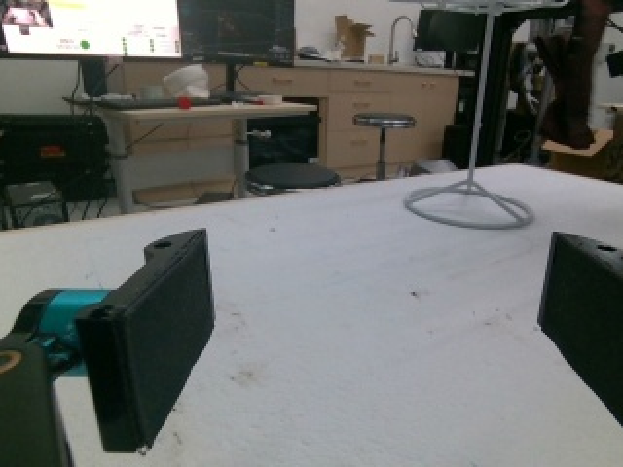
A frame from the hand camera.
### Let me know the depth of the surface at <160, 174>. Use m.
Somewhere near 2.028 metres.

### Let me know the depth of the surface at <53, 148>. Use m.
Somewhere near 2.191 metres.

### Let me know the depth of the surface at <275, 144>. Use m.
Somewhere near 2.472 metres.

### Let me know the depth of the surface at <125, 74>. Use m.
Somewhere near 1.748 metres.

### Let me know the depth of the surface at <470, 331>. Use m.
Somewhere near 0.250 metres.

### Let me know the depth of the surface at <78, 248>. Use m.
Somewhere near 0.358 metres.

